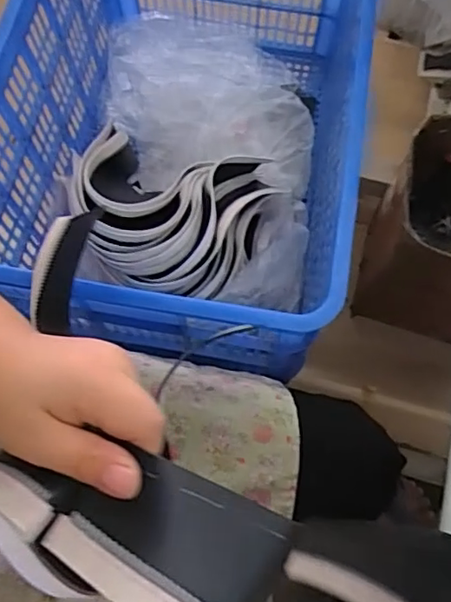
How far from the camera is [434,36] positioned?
3.030ft

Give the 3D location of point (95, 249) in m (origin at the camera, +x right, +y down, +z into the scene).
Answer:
(-0.154, -0.063, 0.680)

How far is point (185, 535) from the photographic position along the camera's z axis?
26.0cm

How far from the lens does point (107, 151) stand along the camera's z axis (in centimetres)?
78.7

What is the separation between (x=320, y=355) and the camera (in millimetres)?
1130

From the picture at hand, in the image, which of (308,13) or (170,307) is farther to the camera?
(308,13)

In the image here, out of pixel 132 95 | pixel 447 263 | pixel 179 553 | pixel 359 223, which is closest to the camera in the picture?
pixel 179 553

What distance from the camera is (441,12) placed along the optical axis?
86.8 cm

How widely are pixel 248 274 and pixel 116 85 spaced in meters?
0.395

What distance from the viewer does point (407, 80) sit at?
122.2cm

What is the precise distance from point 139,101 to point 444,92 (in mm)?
712

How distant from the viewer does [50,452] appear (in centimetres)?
26.8

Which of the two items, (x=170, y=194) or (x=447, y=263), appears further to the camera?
(x=447, y=263)

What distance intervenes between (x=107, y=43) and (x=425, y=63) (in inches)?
27.19

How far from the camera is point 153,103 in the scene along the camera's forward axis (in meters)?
0.901

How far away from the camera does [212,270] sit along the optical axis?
684 mm

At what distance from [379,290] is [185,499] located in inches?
31.64

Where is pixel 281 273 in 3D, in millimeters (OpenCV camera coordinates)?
(71, -36, 709)

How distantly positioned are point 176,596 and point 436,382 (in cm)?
91.8

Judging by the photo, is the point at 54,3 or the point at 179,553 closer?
the point at 179,553

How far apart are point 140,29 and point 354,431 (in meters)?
0.707

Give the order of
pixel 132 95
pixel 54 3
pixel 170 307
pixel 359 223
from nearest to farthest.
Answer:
pixel 170 307 < pixel 54 3 < pixel 132 95 < pixel 359 223

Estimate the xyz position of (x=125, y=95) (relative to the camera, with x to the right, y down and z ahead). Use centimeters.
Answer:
(-16.0, -33.1, 89.1)
